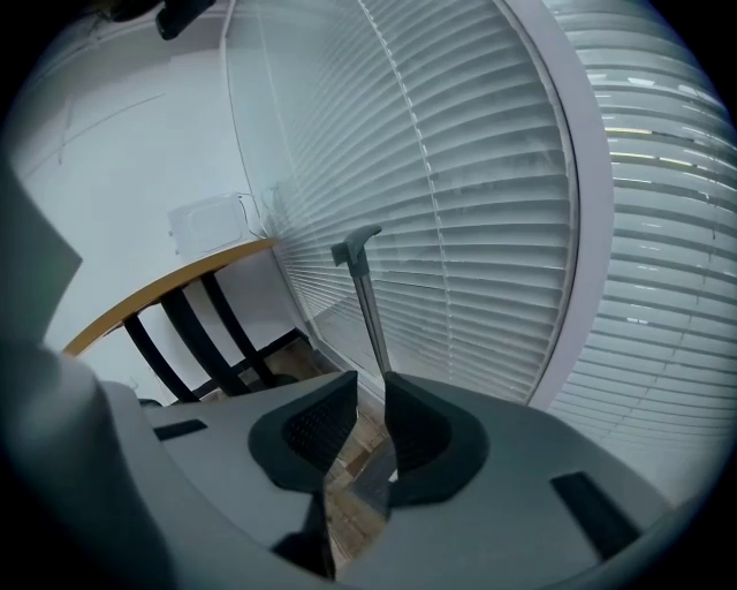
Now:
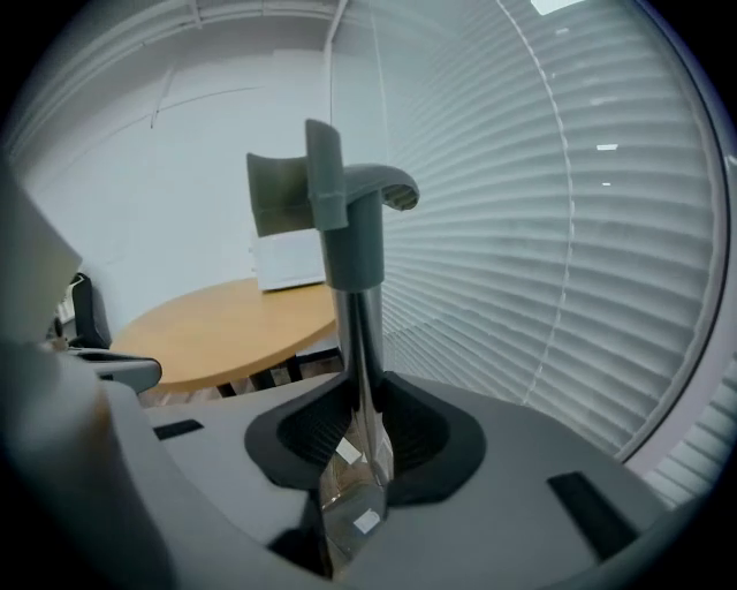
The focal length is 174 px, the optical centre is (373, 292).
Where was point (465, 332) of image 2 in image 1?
[362, 192]
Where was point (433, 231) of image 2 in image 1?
[314, 135]
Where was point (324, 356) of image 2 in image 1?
[287, 343]
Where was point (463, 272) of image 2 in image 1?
[340, 145]
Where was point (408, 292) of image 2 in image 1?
[316, 204]
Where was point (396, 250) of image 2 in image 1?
[298, 176]
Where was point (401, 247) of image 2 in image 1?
[300, 170]
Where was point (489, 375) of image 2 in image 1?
[394, 210]
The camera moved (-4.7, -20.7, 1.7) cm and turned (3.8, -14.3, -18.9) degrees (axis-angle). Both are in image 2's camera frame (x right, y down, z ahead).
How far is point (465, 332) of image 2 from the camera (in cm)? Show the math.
Same point in image 1: (362, 192)
Lens distortion: too large to triangulate
Depth ≈ 26.1 cm
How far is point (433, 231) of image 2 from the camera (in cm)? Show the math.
Same point in image 1: (314, 135)
Lens distortion: too large to triangulate
Depth ≈ 29.1 cm
